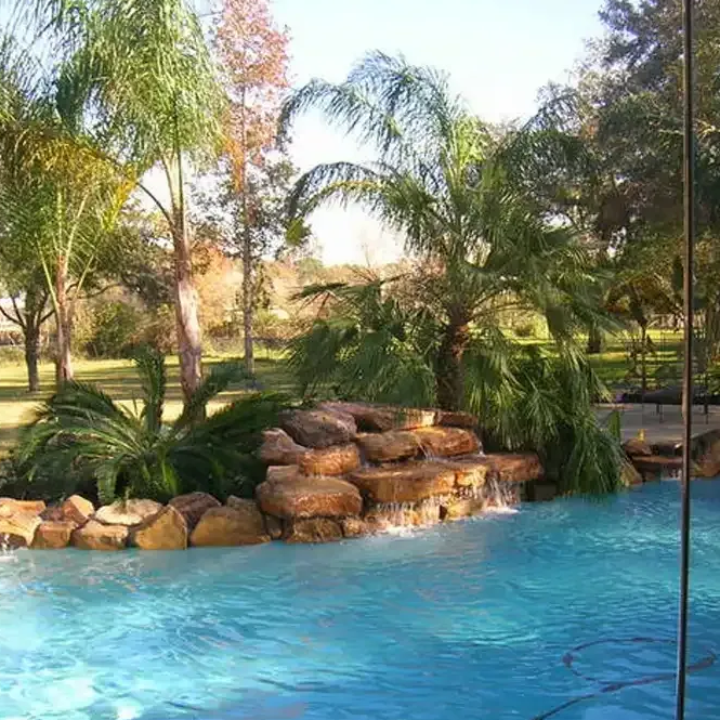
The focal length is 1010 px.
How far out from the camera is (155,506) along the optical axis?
9.20 metres

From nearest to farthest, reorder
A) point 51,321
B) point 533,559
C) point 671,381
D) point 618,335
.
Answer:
point 533,559 → point 618,335 → point 671,381 → point 51,321

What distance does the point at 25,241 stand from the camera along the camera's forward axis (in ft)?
40.8

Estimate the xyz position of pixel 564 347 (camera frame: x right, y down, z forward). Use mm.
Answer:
(2270, -144, 11145)

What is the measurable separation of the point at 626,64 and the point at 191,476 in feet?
85.8

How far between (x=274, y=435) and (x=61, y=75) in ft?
15.9

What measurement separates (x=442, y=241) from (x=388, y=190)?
35.9 inches

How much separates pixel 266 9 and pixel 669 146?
463 inches

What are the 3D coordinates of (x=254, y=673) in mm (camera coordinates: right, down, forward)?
(-594, 1777, 5695)

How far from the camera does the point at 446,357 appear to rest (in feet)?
37.6

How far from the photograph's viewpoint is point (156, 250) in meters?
25.1

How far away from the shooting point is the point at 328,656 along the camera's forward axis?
594 centimetres

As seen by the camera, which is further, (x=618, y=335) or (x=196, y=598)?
(x=618, y=335)

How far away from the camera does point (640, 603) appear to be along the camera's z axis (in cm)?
685

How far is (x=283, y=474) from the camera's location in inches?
371

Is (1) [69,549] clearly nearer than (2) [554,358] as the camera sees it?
Yes

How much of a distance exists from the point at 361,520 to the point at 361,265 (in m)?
6.07

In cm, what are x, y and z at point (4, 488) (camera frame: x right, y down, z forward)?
(-360, 131, 1022)

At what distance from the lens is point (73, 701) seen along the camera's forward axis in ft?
17.5

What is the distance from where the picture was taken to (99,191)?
12178mm

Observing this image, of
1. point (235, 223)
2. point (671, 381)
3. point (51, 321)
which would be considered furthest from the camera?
point (51, 321)

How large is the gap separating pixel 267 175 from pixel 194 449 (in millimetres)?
16654

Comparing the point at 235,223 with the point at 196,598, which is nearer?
the point at 196,598
